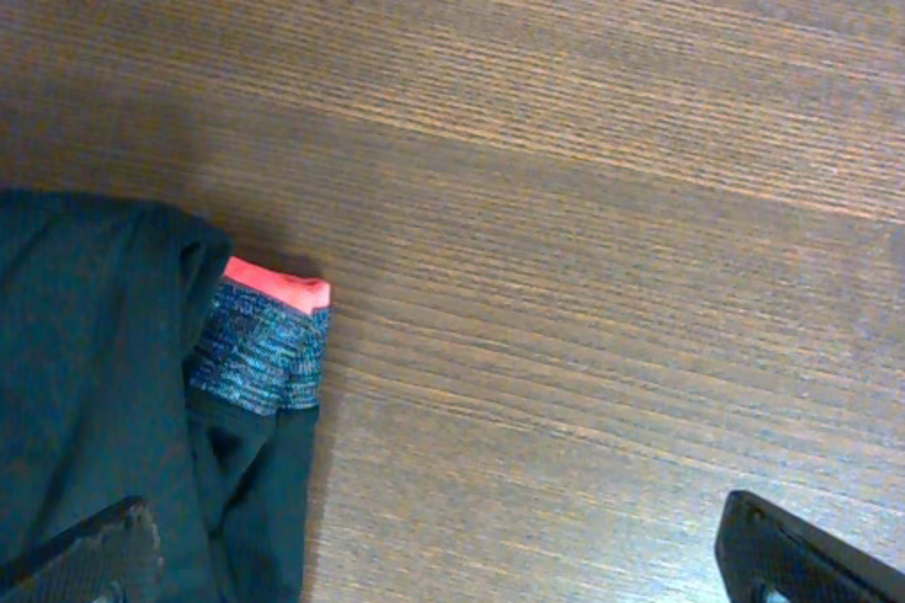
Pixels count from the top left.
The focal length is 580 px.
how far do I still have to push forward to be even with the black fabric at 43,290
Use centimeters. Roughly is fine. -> 10 cm.
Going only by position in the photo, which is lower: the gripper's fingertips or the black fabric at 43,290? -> The gripper's fingertips.
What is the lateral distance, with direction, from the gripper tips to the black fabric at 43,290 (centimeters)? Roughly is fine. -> 13 cm left.
